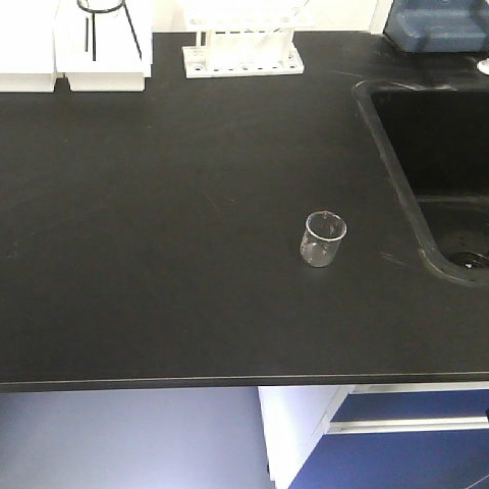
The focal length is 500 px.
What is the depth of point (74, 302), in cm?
60.9
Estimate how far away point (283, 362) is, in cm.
56.5
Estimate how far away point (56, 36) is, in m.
0.83
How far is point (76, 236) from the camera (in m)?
0.68
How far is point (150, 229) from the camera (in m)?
0.69
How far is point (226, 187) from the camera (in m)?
0.74
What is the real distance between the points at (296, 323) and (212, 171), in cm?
28.2
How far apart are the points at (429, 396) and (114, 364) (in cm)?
43.0
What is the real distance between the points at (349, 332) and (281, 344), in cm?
8.7
